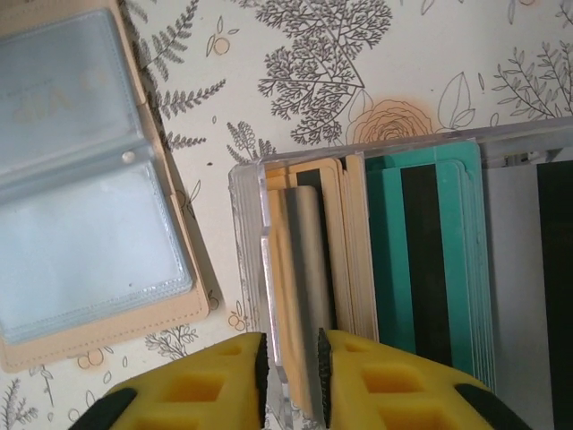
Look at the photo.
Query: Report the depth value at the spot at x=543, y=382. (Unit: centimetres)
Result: roughly 10.8 centimeters
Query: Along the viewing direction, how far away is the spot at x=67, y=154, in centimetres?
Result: roughly 15.5 centimeters
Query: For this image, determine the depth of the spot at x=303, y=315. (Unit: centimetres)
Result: roughly 12.2 centimeters
